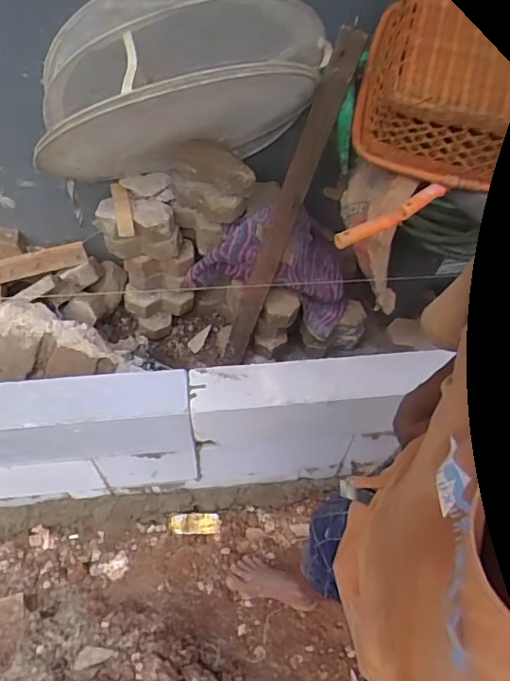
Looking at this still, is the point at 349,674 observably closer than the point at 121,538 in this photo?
Yes

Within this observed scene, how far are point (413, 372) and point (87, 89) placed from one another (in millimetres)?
888

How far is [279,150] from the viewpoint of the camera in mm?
1508

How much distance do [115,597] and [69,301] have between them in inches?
32.52

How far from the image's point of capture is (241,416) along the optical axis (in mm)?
1111

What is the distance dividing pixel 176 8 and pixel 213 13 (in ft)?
0.251

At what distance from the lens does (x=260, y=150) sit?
4.928ft

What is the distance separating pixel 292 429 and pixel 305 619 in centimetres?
53.7

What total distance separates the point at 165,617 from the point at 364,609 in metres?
0.993

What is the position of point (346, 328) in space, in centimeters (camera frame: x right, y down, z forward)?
(29.1, -3.8, 167.8)

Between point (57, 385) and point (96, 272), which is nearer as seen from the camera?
point (57, 385)

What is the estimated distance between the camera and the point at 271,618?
1.361m

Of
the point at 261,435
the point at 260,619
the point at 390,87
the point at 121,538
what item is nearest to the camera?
the point at 390,87

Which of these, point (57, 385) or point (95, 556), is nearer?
point (57, 385)

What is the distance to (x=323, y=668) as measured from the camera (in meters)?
1.233

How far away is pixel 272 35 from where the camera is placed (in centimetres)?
106.2

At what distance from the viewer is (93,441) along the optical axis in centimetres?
113.0

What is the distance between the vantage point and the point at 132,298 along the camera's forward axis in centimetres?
160.7

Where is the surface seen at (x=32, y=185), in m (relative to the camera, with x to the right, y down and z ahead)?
(-0.628, -0.436, 1.485)

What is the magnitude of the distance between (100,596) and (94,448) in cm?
49.1

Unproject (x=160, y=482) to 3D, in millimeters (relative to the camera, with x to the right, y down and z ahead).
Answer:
(-252, 378, 1399)

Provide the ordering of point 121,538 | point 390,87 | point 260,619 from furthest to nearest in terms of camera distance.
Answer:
1. point 121,538
2. point 260,619
3. point 390,87

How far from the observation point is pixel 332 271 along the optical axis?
160.7 centimetres
